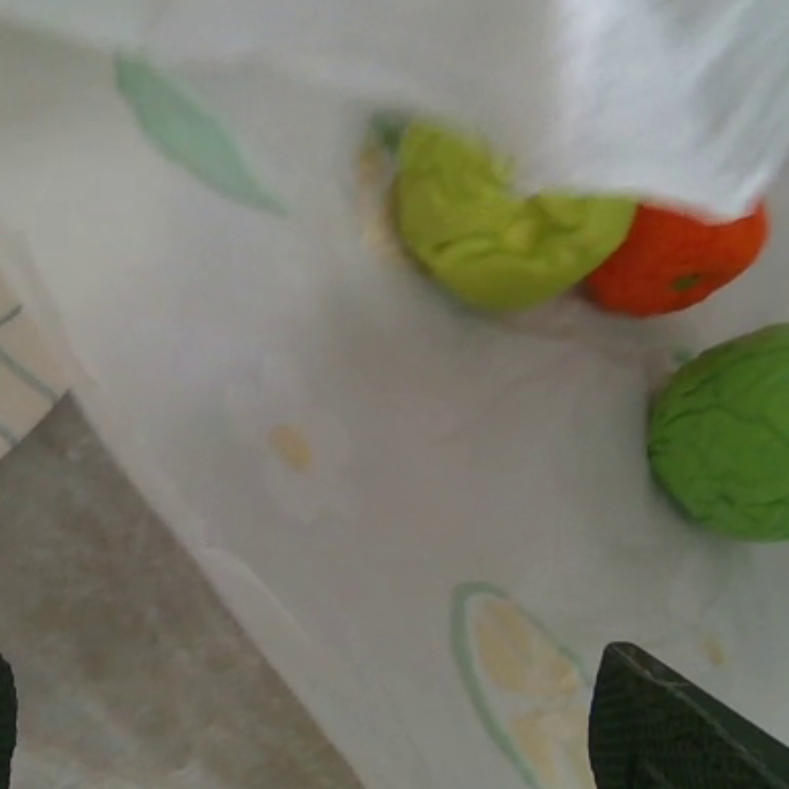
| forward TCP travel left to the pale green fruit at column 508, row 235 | 15.2 centimetres. |
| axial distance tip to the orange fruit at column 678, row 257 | 17.3 centimetres. |
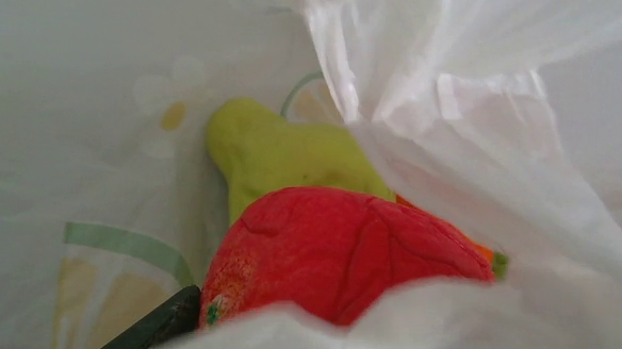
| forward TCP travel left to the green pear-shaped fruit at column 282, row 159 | 6.2 centimetres. |
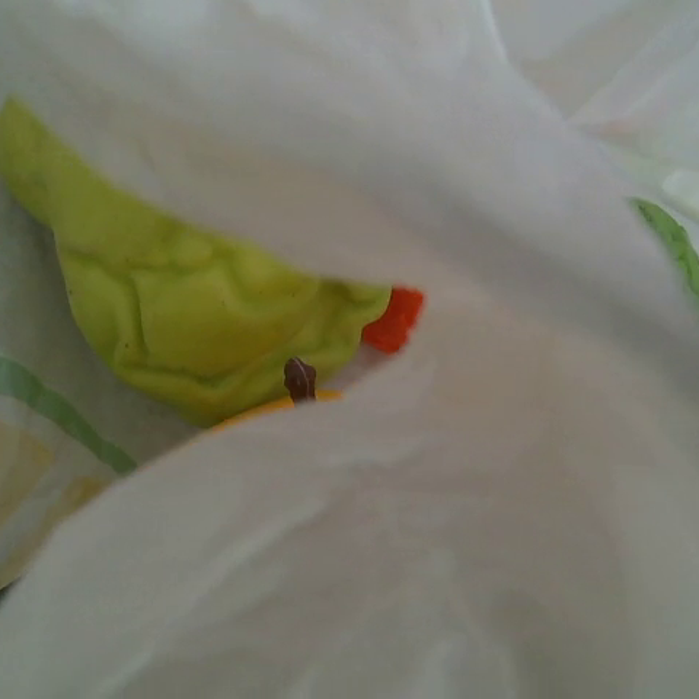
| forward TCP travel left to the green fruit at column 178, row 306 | 3.0 centimetres. |
